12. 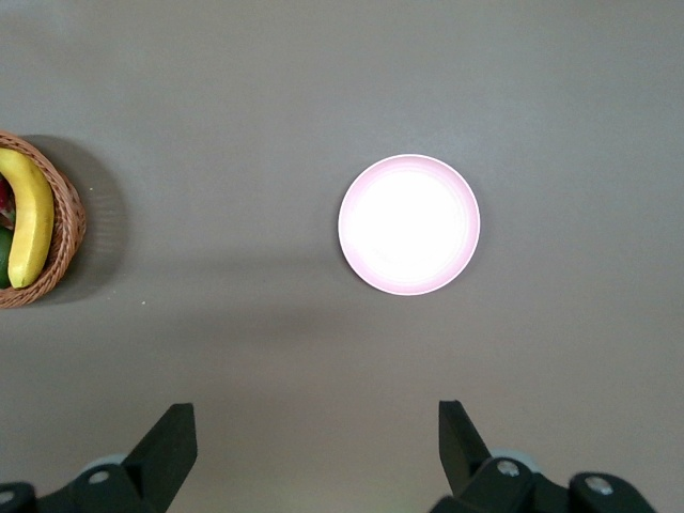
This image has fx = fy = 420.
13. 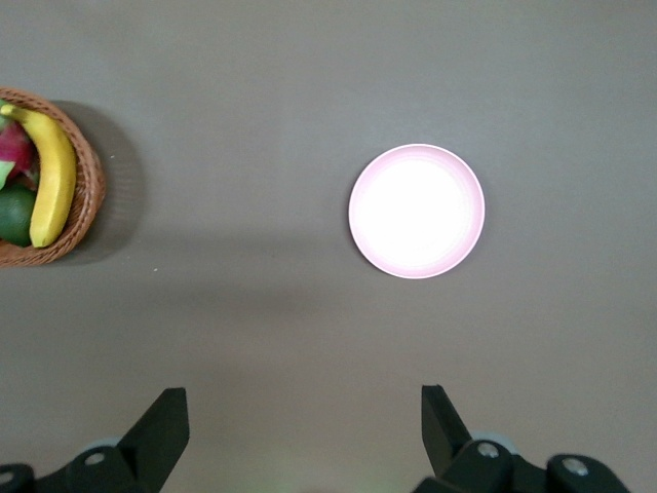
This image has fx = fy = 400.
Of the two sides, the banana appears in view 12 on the left.
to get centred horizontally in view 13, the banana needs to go right.
